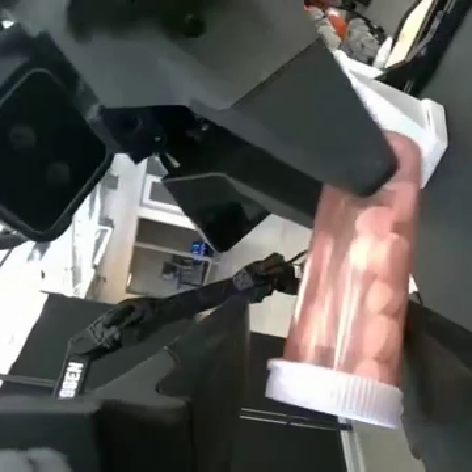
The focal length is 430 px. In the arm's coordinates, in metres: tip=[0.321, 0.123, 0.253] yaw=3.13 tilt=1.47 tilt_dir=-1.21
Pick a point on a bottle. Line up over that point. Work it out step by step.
Bottle: at (358, 282)
Spot straight below the gripper: right of the image
Gap right in the image: about 0.026 m (as if seen from straight overhead; perspective puts the point's pixel left of the landing spot)
Gap up in the image: about -0.012 m
Image right, in the arm's axes = (cos(yaw), sin(yaw)) = (cos(3.13), sin(3.13)) = (-1.000, 0.012)
Image up, in the arm's axes = (-sin(yaw), cos(yaw)) = (-0.012, -1.000)
Move = gap right * image right + gap up * image up = 0.026 * (-1.000, 0.012) + (-0.012) * (-0.012, -1.000) = (-0.026, 0.012) m
New position = tip + move = (0.321, 0.123) + (-0.026, 0.012) = (0.295, 0.135) m
Length of the move = sqrt((-0.026)^2 + 0.012^2) = 0.029 m
Already lined up (within 0.02 m)? 0.029 >= 0.02, so no
